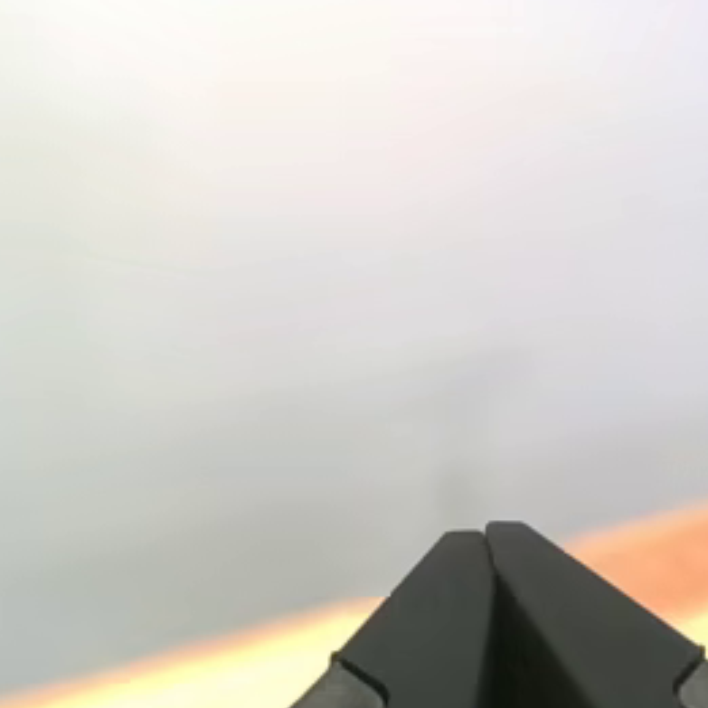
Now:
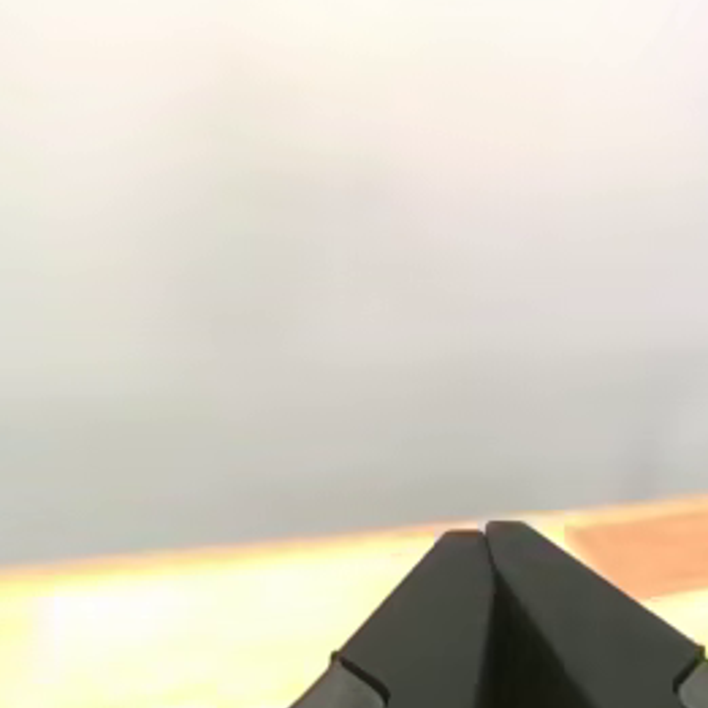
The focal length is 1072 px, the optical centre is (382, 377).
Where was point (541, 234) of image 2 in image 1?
[340, 269]
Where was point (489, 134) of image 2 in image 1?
[281, 177]
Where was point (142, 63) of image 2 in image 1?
out of view
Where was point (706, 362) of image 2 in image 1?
[508, 372]
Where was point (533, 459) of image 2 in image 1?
[351, 482]
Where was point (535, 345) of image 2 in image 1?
[344, 375]
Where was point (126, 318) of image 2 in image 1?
out of view
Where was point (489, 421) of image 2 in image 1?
[305, 452]
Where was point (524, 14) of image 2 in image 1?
[306, 59]
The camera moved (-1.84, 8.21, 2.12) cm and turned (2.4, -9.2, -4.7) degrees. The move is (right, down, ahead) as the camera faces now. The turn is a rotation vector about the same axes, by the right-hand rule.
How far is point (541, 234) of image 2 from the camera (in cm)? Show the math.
In image 1: (340, 269)
Lens distortion: small
Corrected for the turn = (340, 269) rotated by (-2.4, 9.2, 4.7) degrees = (520, 318)
Disparity in y = 318 - 234 = 84 px
Pixels from centre = 318 - 377 = -59 px
Depth = (focal length * move down - pixels from centre * move ahead) / disparity = (1072 * 8.21 - (-59) * 2.12) / 84 = (8801.12 - (-125.08)) / 84 = 8926.2 / 84 = 106.3 cm
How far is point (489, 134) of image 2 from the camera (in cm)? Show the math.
In image 1: (281, 177)
Lens distortion: small
Corrected for the turn = (281, 177) rotated by (-2.4, 9.2, 4.7) degrees = (468, 223)
Disparity in y = 223 - 134 = 89 px
Pixels from centre = 223 - 377 = -154 px
Depth = (focal length * move down - pixels from centre * move ahead) / disparity = (1072 * 8.21 - (-154) * 2.12) / 89 = (8801.12 - (-326.48)) / 89 = 9127.6 / 89 = 102.6 cm
